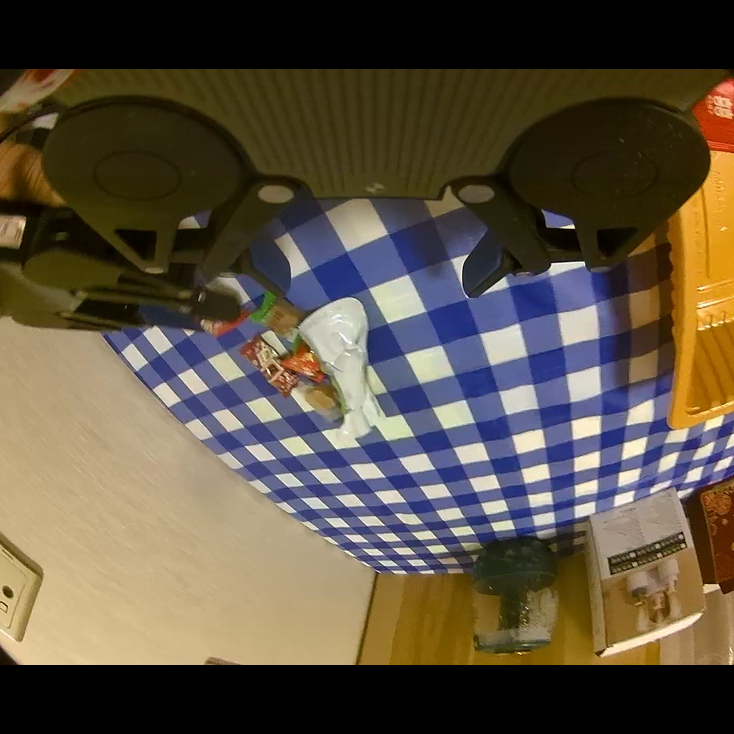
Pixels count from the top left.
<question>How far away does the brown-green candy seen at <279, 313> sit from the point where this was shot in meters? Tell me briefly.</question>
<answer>About 0.219m from the camera.</answer>
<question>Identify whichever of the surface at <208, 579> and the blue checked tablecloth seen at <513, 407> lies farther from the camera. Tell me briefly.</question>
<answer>The surface at <208, 579> is the more distant one.</answer>
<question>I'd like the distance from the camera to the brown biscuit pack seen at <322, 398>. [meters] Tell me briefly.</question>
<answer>It's roughly 0.268m from the lens.</answer>
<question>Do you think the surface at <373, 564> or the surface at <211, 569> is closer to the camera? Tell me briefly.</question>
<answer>The surface at <211, 569> sits closer.</answer>
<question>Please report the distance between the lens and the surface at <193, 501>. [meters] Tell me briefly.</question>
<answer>The depth is 0.338m.</answer>
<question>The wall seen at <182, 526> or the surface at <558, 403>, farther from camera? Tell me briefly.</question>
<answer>The wall seen at <182, 526> sits farther back.</answer>
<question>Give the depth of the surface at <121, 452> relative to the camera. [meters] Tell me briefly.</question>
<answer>Roughly 0.276m from the viewpoint.</answer>
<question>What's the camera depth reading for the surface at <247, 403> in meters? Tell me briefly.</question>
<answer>It's roughly 0.305m from the lens.</answer>
